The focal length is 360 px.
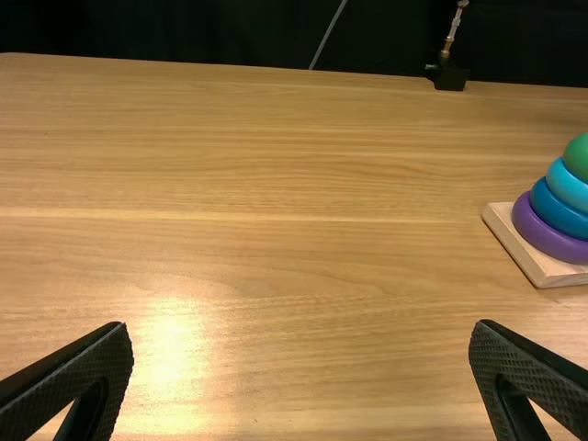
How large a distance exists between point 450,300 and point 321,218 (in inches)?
4.84

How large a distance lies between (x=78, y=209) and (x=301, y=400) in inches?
9.47

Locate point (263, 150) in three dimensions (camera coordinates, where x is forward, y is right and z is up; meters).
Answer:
(0.391, -0.037, 0.075)

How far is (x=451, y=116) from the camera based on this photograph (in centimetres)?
49.3

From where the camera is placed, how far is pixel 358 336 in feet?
0.770

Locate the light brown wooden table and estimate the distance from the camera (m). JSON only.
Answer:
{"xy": [277, 231], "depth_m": 0.302}

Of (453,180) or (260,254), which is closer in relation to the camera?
(260,254)

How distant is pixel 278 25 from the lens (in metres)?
0.550

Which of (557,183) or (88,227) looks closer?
(557,183)

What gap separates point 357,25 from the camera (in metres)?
0.557

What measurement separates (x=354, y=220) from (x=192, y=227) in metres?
0.139

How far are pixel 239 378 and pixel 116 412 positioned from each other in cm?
14.4

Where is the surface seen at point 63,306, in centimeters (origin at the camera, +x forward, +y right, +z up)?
(23.4, -15.4, -5.8)

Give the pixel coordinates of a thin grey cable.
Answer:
(327, 35)

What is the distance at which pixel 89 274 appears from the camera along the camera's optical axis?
0.254 metres

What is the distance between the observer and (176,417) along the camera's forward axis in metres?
0.191

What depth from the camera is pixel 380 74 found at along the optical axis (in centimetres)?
60.7

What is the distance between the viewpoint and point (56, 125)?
39.7 cm

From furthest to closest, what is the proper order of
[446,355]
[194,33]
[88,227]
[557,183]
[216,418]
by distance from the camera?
[194,33]
[88,227]
[557,183]
[446,355]
[216,418]

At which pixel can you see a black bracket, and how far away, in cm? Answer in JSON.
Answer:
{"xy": [450, 77], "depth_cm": 54.8}
